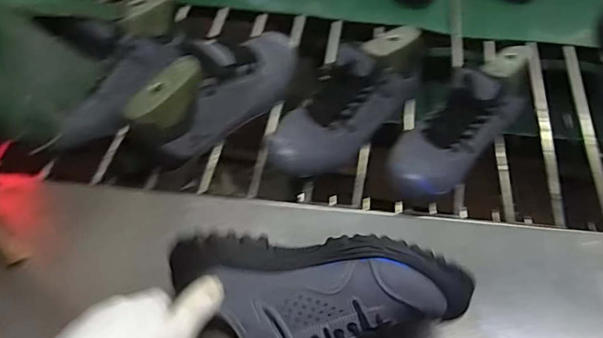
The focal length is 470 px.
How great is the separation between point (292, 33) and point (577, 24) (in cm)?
67.7

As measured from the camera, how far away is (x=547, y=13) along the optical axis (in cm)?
102.5

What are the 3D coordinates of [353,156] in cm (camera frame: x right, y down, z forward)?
(8.0, -1.8, 69.4)

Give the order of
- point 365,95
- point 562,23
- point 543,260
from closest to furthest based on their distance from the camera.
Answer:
1. point 543,260
2. point 365,95
3. point 562,23

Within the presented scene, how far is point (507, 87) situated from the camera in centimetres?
59.7

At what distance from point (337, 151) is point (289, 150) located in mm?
76

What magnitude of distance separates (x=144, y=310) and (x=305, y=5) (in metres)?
0.64

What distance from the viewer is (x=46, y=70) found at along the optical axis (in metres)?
0.63

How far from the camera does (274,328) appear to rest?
42.5 centimetres

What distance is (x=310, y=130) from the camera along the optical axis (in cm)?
62.8

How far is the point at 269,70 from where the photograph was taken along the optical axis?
712mm

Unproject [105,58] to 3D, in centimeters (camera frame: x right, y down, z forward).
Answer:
(-26.3, -15.1, 68.7)

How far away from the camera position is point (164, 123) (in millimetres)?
643

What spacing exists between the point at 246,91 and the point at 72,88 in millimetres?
219

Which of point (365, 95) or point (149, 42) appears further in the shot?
point (149, 42)

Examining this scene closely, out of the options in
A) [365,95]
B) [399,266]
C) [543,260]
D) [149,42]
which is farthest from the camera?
[149,42]

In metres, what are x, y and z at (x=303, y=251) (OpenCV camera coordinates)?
(0.004, 0.081, 0.462)

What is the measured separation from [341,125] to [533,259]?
305 millimetres

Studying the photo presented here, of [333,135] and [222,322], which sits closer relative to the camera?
[222,322]

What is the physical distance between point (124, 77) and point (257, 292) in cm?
40.6

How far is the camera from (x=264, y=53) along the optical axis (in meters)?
0.73

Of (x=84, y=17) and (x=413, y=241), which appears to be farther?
(x=84, y=17)

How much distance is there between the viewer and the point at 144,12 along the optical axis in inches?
28.18
